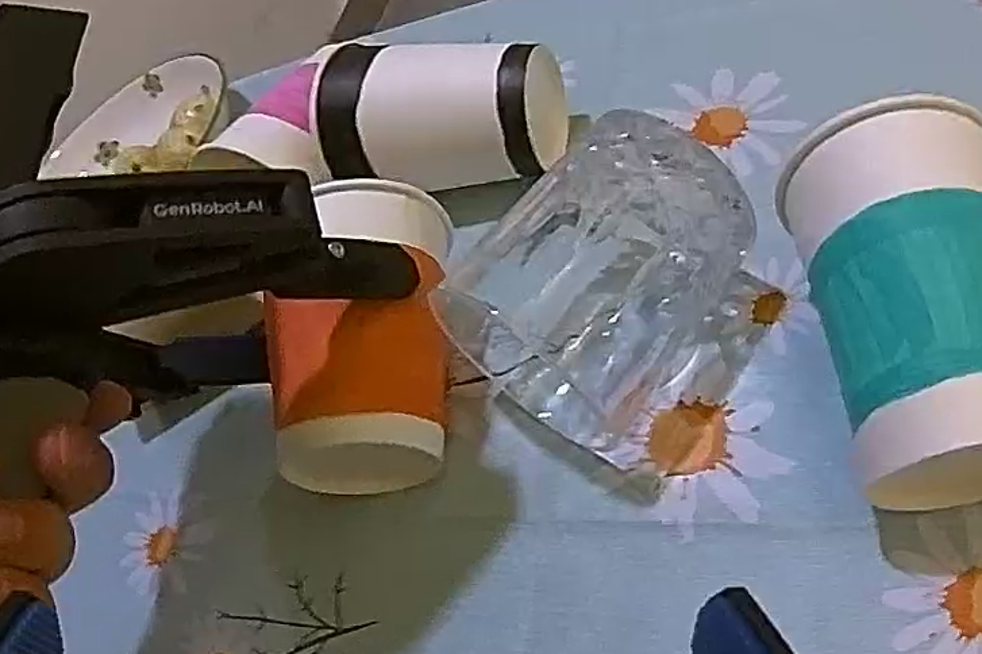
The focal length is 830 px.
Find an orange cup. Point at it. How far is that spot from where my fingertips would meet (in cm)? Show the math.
Where the fingertips would meet: at (378, 606), depth: about 12.9 cm
Orange cup: at (354, 368), depth: about 26.0 cm
Forward = object depth - fingertip depth = 26.0 - 12.9 = 13.1 cm
Right of the fingertips: about -0.6 cm
Down from the fingertips: about -3.9 cm
Total distance = sqrt(forward^2 + right^2 + down^2) = sqrt(13.1^2 + (-0.6)^2 + (-3.9)^2) = 13.7 cm
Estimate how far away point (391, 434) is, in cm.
25.6
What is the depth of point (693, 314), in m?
0.250
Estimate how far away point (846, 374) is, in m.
0.187
